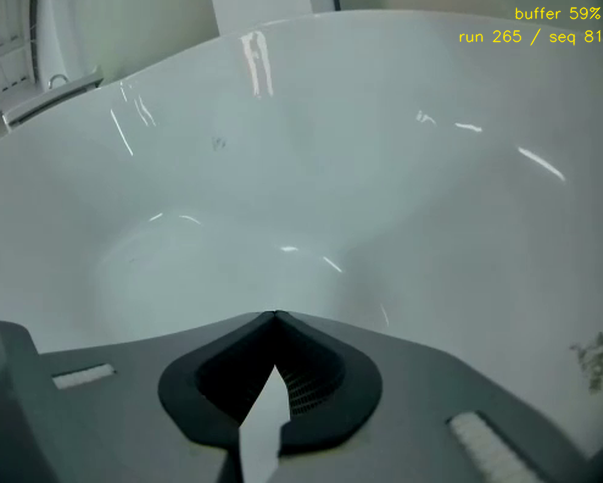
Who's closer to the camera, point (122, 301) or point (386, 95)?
Point (386, 95) is closer to the camera.

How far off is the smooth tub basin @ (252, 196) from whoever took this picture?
I'd estimate 371 millimetres.

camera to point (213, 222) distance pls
442 millimetres.

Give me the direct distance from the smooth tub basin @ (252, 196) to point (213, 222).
approx 151 millimetres

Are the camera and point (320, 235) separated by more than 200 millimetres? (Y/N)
Y

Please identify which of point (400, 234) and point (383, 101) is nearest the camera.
point (383, 101)

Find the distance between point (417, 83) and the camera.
Roughly 157 millimetres.

